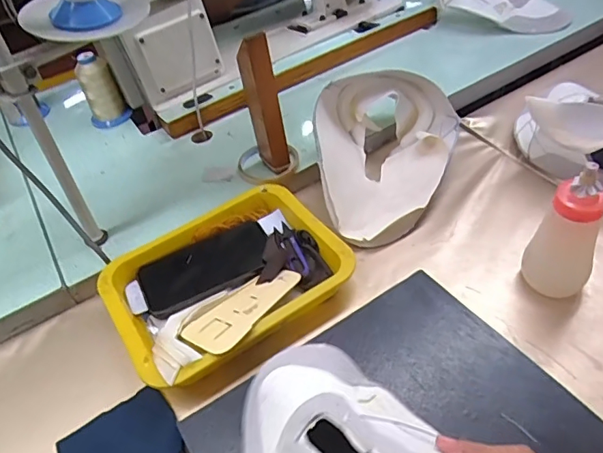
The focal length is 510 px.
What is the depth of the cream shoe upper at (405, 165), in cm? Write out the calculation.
Opposite edges: (383, 70), (383, 245)
Actual size ≈ 22.9 cm
Apparent size = 245 - 70 = 175 px
Distance from the camera = focal length × actual size / apparent size = 510 × 22.9 / 175 = 66.7 cm
